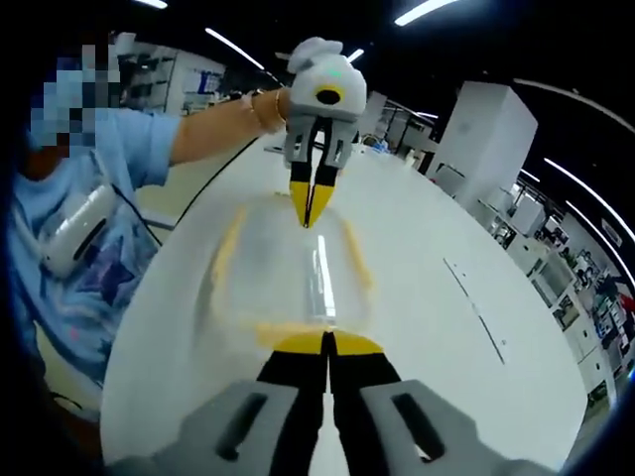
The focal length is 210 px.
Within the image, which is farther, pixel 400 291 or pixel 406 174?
pixel 406 174

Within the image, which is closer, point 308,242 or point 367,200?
point 308,242

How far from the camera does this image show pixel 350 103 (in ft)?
0.595

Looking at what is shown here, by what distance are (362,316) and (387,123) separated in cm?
620.6

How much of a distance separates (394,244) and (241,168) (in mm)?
456

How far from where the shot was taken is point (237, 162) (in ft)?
1.853

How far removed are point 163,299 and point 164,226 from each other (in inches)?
17.09

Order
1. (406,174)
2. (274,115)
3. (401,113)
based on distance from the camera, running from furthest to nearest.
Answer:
(401,113)
(406,174)
(274,115)

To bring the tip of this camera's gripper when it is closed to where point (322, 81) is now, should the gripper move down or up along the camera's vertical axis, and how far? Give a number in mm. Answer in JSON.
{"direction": "up", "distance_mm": 215}

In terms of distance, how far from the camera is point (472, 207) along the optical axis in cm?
250.6

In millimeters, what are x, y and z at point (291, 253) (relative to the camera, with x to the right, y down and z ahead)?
(-59, 19, 318)

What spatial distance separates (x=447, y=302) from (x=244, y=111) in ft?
1.594

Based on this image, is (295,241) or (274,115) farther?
(295,241)

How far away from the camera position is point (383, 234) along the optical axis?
0.462 m

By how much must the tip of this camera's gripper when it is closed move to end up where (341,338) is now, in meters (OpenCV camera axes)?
(-0.005, -0.005, -0.027)

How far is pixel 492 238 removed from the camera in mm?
829

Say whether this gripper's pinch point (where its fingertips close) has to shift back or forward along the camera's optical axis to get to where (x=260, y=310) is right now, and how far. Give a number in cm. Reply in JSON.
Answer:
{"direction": "forward", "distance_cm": 9.4}

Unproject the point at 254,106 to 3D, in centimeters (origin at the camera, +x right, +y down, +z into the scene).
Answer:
(-11.8, -21.2, 26.5)

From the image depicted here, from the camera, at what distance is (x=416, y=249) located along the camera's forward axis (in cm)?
45.3

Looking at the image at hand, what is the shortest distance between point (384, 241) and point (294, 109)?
0.323 metres

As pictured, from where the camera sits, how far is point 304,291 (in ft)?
0.877

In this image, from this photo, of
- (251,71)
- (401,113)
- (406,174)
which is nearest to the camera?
(406,174)

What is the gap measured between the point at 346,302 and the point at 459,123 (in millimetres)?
3627

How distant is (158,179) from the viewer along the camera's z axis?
0.300 m

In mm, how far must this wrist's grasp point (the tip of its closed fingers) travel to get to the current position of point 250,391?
86

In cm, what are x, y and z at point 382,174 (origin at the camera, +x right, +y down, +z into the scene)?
(26.2, -33.0, 97.4)

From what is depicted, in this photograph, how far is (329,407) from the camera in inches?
6.05
